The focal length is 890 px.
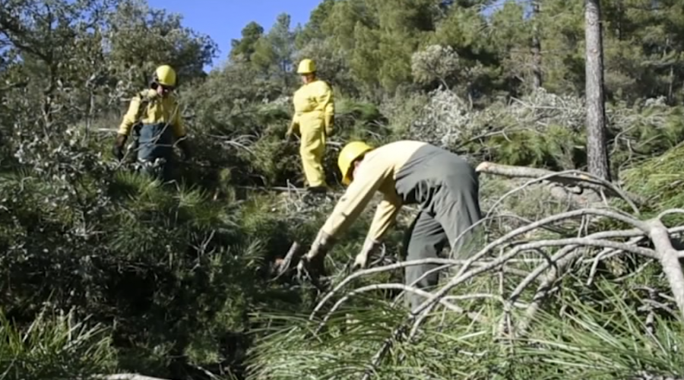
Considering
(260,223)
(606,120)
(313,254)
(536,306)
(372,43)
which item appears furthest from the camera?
(372,43)

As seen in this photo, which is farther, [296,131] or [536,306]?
[296,131]

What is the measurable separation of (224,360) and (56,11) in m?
3.02

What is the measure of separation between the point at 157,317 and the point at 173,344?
336 millimetres

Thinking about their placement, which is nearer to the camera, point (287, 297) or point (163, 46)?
point (287, 297)

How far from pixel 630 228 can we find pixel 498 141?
25.6ft

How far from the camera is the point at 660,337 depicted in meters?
1.25

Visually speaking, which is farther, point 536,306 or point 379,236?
point 379,236

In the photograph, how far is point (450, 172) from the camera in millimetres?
4594

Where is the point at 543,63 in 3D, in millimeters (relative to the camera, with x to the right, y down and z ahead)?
(5423, -3401, 23938)

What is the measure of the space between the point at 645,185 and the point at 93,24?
486cm

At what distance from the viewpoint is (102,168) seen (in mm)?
5191

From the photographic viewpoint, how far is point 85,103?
212 inches

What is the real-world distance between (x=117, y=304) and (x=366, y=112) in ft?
14.7

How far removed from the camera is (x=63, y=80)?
215 inches

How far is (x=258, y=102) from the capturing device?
9.93 meters

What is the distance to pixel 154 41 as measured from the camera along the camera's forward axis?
1139cm

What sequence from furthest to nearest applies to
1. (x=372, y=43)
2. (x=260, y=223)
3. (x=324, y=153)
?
(x=372, y=43), (x=324, y=153), (x=260, y=223)

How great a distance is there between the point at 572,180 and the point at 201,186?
5.86 metres

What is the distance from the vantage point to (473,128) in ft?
31.2

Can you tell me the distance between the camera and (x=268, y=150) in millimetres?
8570

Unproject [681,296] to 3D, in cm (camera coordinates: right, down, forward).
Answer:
(42, 13, 110)

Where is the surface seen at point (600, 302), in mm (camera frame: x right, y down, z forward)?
(427, 187, 1474)
